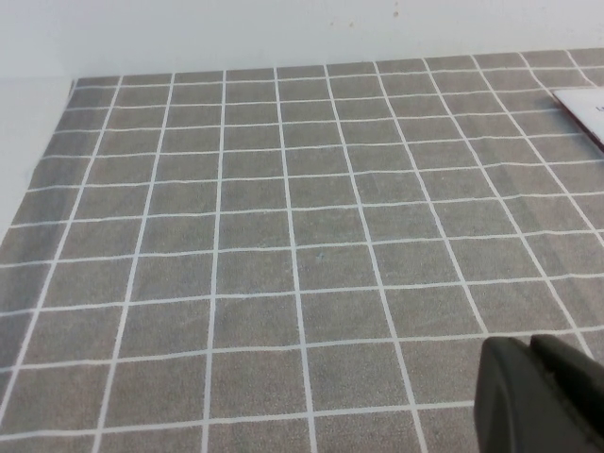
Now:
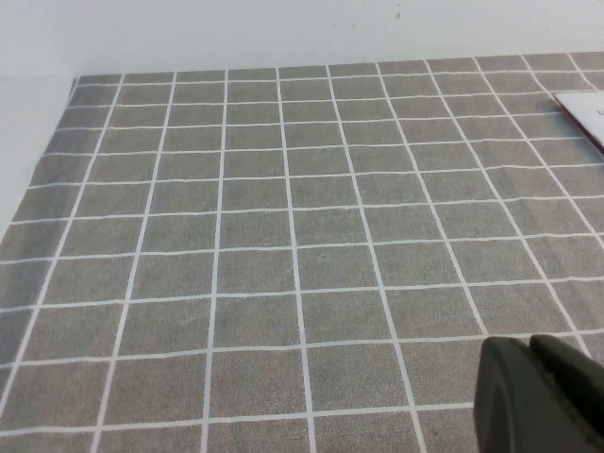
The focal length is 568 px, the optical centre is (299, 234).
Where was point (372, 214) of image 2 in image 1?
[371, 214]
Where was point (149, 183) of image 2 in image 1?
[148, 185]
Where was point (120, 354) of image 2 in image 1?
[120, 356]
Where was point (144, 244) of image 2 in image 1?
[143, 246]
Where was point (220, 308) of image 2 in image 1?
[219, 309]
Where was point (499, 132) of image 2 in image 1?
[498, 130]
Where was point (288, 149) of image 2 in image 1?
[286, 149]
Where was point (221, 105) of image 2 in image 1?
[219, 105]
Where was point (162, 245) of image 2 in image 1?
[161, 247]
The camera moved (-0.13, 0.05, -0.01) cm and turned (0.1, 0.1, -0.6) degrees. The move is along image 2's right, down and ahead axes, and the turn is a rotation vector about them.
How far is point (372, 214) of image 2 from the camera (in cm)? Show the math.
Match in image 1: (371, 214)
Lens distortion: small
With the camera's turn undone = (371, 214) rotated by (-0.1, -0.1, 0.6) degrees = (370, 216)
Disparity in x = 370 − 372 = -2 px, too small to triangulate
Depth ≈ 40.4 cm
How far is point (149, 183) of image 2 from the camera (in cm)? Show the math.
Match in image 1: (148, 185)
Lens distortion: small
With the camera's turn undone = (148, 185) rotated by (-0.1, -0.1, 0.6) degrees = (147, 184)
Disparity in x = 147 − 149 = -2 px, too small to triangulate
Depth ≈ 43.5 cm
